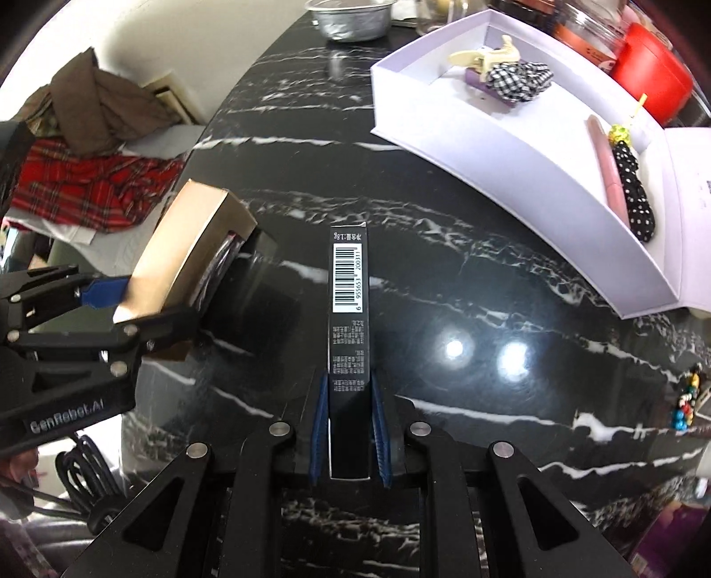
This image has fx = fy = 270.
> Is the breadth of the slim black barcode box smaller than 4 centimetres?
Yes
